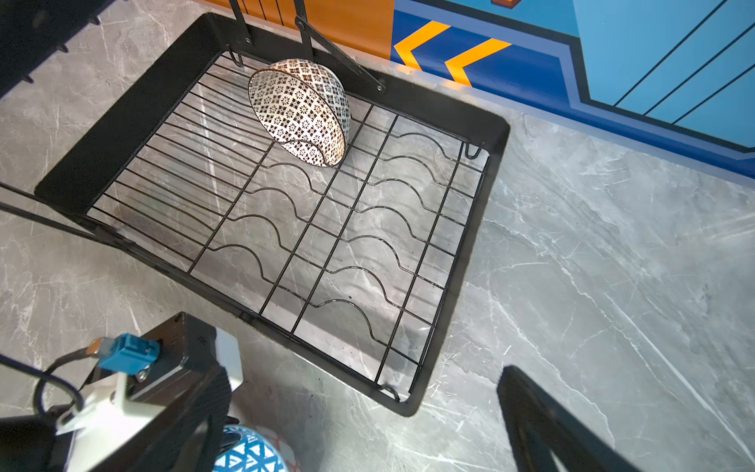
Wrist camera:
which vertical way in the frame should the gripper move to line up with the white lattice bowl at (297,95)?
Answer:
Up
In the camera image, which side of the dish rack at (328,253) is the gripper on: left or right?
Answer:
Right
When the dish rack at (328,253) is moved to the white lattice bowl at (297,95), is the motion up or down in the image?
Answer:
Up
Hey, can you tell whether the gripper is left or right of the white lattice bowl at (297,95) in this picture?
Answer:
Right
